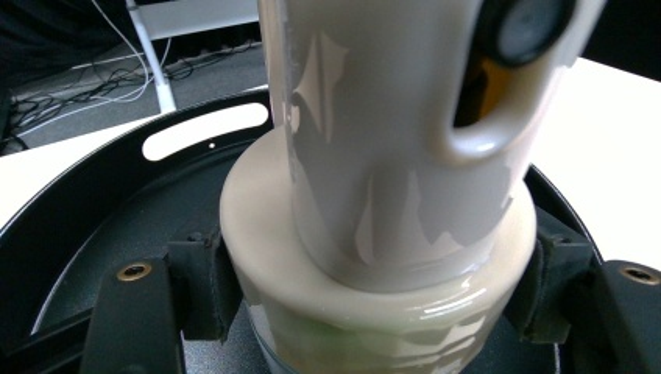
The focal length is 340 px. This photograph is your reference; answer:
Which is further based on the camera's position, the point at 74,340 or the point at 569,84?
the point at 569,84

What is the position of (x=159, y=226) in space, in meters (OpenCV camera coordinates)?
(-0.103, 0.024, 0.203)

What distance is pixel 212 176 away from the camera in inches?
9.27

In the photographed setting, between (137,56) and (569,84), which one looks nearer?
(569,84)

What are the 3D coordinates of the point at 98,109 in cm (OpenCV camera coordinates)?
(-107.9, -36.1, 156.3)

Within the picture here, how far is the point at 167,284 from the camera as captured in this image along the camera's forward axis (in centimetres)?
6.4

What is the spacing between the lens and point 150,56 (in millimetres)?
1588

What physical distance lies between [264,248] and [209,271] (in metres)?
0.015

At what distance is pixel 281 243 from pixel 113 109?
1.835 m

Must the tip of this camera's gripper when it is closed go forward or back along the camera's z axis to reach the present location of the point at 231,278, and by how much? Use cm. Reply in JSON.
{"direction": "back", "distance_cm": 3.2}

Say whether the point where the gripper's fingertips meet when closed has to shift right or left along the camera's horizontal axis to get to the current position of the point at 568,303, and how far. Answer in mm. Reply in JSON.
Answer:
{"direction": "right", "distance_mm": 42}

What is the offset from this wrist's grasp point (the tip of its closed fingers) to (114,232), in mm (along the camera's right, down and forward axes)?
(-138, 20, 86)

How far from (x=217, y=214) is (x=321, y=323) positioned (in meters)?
0.039

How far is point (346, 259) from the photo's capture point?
0.060m

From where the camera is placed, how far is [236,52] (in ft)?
6.678

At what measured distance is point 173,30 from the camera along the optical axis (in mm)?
1585

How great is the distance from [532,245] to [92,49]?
2.127 metres

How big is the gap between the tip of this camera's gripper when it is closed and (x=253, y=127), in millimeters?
171

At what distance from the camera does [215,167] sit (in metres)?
0.243

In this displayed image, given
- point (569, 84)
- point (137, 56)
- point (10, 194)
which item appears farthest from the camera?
point (137, 56)

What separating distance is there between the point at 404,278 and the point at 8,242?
0.181 metres

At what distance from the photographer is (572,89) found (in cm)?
30.9

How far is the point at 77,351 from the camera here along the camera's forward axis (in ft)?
0.205

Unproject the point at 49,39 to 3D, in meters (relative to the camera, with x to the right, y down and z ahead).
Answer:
(-1.305, -0.684, 1.556)

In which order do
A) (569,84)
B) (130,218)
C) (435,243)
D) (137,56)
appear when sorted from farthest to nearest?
1. (137,56)
2. (569,84)
3. (130,218)
4. (435,243)

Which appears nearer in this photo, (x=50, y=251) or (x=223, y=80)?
(x=50, y=251)

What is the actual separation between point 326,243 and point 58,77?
84.62 inches
